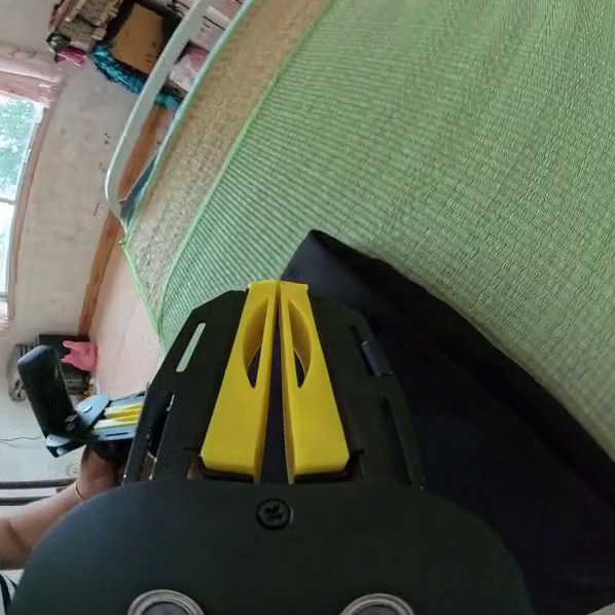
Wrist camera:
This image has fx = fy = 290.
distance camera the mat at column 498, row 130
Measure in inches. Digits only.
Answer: 6.7
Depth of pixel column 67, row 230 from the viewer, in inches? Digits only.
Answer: 81.5
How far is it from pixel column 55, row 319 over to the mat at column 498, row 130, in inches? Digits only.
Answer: 152.0
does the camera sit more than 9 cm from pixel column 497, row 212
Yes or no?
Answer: Yes.
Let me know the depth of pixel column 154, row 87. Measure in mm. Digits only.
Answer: 441
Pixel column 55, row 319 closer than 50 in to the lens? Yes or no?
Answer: No.
